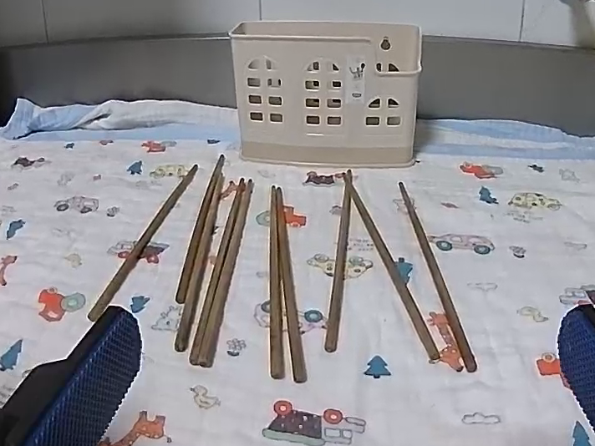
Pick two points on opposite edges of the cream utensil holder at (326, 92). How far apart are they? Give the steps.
Real span ~ 19.0 cm
Edges: (236, 92), (417, 96)
Apparent span = sqrt((417 - 236)**2 + (96 - 92)**2) = 181 px
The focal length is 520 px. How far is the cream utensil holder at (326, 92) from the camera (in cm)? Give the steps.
Distance from the camera = focal length * real span / apparent span = 520 * 19.0 / 181 = 54.6 cm
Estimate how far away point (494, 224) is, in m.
0.460
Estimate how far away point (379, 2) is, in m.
0.619
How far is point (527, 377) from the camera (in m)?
0.302
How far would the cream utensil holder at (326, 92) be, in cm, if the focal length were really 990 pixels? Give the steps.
Distance from the camera = focal length * real span / apparent span = 990 * 19.0 / 181 = 103.9 cm
